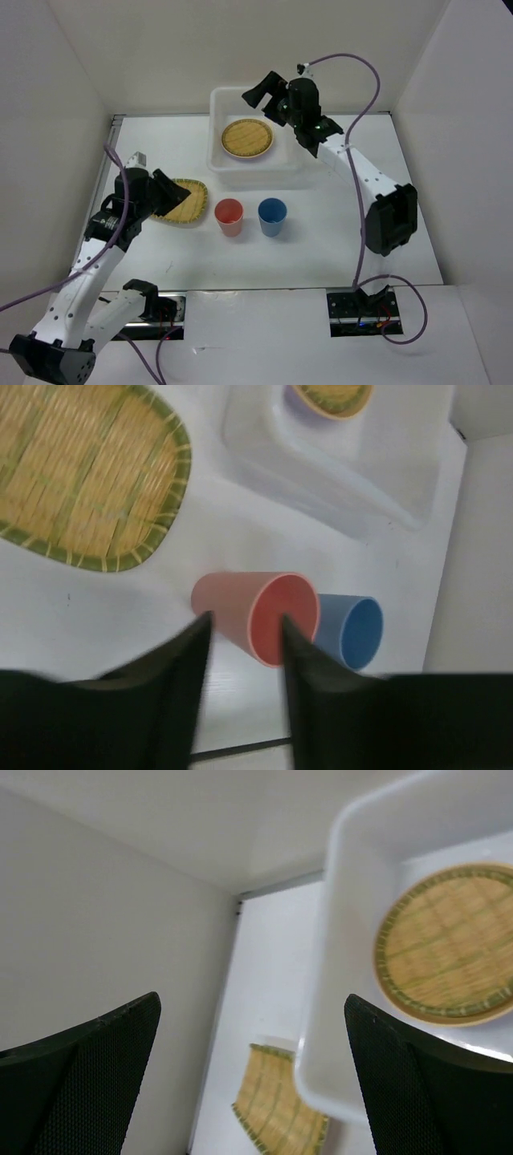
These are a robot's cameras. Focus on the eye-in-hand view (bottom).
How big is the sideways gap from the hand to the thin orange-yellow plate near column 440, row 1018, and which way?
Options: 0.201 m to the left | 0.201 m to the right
0.201 m to the right
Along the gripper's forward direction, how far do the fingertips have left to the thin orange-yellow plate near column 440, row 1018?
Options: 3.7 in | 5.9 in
3.7 in
